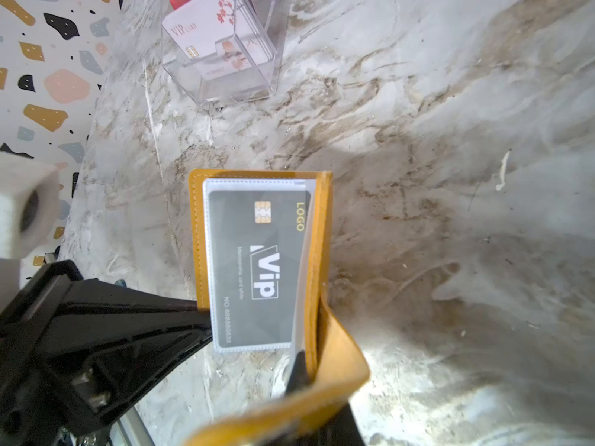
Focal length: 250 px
delta depth point (x=465, y=58) vs point (x=278, y=417) (mm)? Number only.
65
How far from the camera would you say point (x=293, y=18) is (mm)? Number only.
209
Which one's further back, point (x=521, y=171) or point (x=322, y=398)?
point (x=521, y=171)
How far into the scene is point (x=576, y=69), counting from the camera (mm)? Number only.
103
